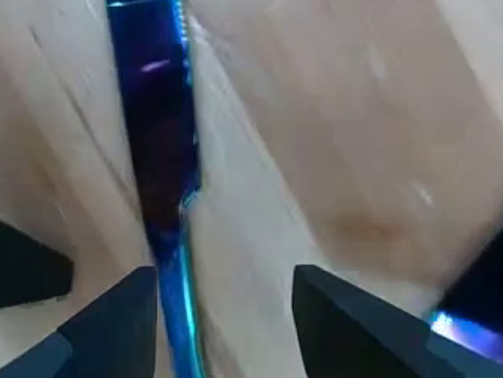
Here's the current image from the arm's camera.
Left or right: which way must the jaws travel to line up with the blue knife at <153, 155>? left
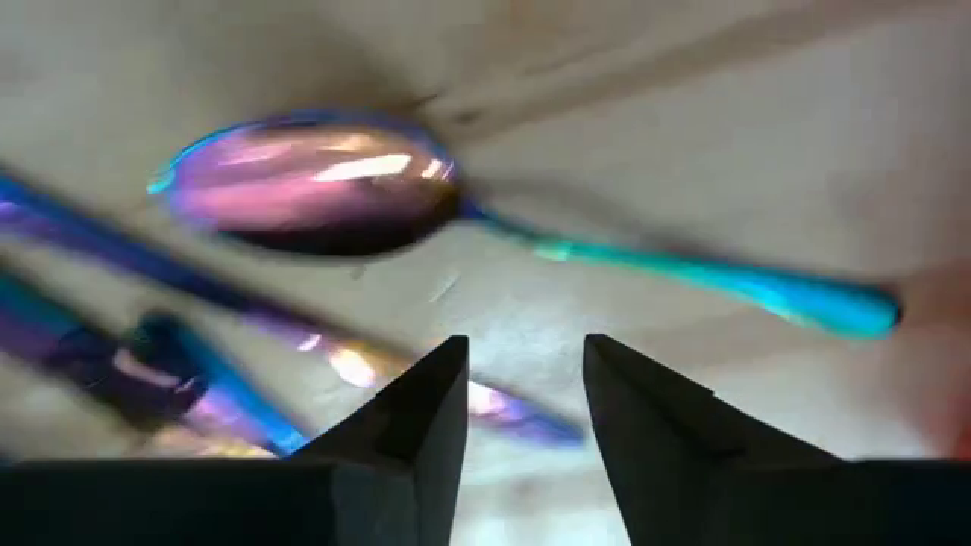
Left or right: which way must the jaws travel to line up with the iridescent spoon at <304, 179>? left
